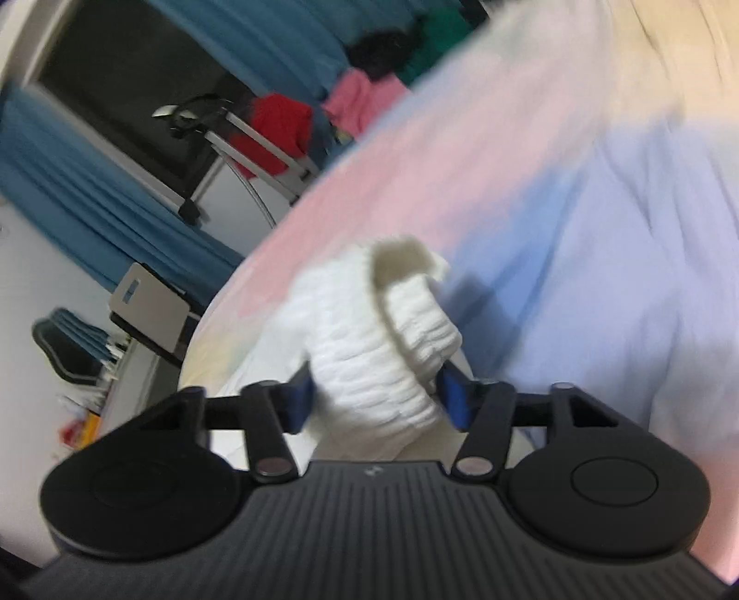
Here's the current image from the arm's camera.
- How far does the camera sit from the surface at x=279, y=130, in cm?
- That's 118.1 centimetres.
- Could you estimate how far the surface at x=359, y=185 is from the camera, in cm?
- 43.7 centimetres from the camera.
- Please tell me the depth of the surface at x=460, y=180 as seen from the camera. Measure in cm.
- I'd say 28.4 centimetres.
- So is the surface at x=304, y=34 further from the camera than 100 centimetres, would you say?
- yes
